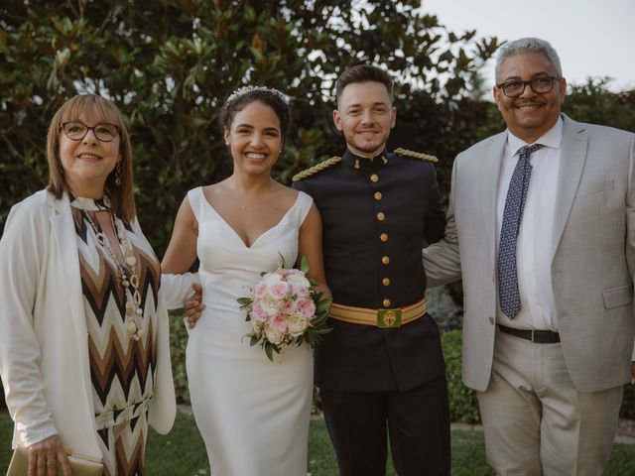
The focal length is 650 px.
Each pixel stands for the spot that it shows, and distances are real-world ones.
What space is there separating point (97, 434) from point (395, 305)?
58.3 inches

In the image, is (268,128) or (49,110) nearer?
(268,128)

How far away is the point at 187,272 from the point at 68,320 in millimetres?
1120

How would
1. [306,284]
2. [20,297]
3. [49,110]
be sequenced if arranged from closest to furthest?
[20,297] → [306,284] → [49,110]

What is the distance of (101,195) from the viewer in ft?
8.33

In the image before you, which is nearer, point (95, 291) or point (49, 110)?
point (95, 291)

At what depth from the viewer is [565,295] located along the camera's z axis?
2.85 metres

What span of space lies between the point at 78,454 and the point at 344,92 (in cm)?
199

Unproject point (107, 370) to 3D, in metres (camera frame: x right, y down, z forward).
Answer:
(-0.74, 0.47, 2.28)

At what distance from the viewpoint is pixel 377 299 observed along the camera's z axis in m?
3.10

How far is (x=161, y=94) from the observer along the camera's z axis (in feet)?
18.9

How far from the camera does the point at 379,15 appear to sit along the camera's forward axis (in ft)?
19.4

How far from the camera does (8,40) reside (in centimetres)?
566

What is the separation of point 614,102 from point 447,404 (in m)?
4.36

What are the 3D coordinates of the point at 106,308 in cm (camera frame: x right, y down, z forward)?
(-75, 25, 230)

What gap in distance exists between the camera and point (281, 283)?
2.79 meters

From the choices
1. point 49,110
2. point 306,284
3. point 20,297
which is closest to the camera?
point 20,297

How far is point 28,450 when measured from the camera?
2053 mm

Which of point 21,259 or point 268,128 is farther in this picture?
point 268,128

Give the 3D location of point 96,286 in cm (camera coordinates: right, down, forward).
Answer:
(-77, 17, 226)

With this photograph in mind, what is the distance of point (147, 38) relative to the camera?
20.2 ft

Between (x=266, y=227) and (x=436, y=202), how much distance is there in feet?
2.93

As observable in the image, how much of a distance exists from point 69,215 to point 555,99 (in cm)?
214
